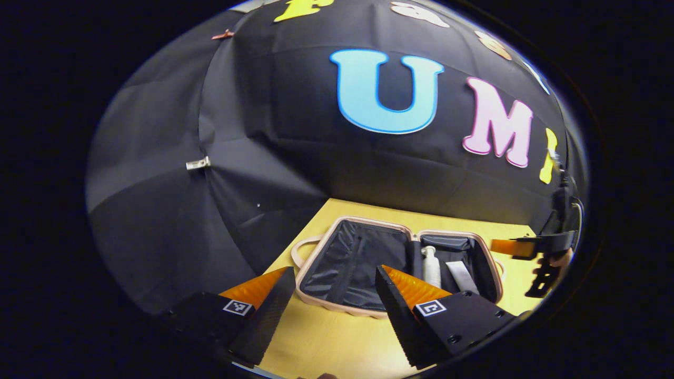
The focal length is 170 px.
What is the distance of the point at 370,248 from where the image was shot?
39.9cm

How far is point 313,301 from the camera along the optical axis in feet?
0.880

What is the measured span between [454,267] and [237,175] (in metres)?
0.750

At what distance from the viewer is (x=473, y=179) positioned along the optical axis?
422mm

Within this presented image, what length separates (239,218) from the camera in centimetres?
54.7

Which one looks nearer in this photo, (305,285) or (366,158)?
(305,285)

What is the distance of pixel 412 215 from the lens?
0.569 metres

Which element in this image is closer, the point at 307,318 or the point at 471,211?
the point at 307,318

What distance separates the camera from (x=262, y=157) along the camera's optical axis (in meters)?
0.555

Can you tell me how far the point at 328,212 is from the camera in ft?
1.997

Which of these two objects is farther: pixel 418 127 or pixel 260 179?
pixel 260 179

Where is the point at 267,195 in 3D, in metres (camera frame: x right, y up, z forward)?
(-0.258, -0.010, 0.592)

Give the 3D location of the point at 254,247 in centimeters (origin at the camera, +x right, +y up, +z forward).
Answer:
(-32.5, -24.5, 57.9)

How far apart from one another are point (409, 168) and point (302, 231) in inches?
16.17

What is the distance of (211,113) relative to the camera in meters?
0.393

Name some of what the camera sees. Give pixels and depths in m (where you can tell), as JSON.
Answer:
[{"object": "yellow wooden table", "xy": [337, 342]}, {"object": "white pump bottle", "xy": [430, 266], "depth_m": 0.325}, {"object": "pink handle", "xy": [301, 246], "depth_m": 0.443}, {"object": "suitcase", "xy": [363, 263], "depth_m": 0.354}, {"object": "white tube", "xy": [462, 276], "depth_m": 0.276}]

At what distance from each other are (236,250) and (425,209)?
736 mm

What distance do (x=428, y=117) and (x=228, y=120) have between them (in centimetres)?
63.0
